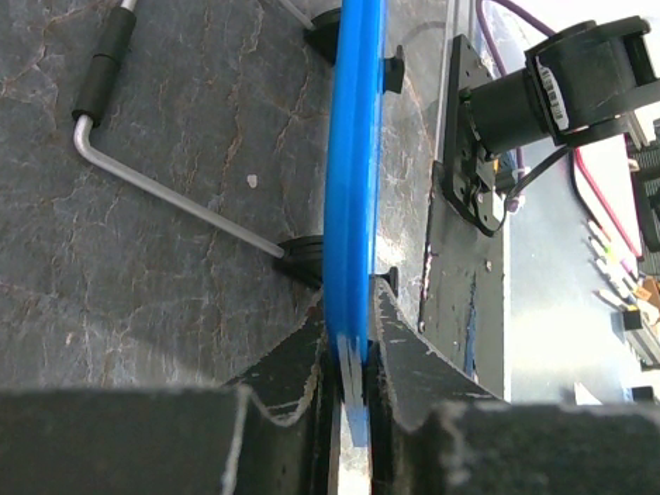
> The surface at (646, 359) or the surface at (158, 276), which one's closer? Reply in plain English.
Closer: the surface at (158, 276)
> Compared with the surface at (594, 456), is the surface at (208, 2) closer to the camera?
No
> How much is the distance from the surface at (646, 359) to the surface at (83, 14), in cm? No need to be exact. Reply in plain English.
Close to 88 centimeters.
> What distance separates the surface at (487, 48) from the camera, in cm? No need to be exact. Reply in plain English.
The surface at (487, 48) sits about 60 centimeters away.
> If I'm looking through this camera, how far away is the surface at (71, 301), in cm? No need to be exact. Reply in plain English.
The surface at (71, 301) sits about 19 centimeters away.
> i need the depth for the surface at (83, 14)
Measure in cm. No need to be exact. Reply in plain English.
21 centimeters from the camera.
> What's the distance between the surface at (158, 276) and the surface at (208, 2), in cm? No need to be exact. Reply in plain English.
Best guess: 14 centimeters.
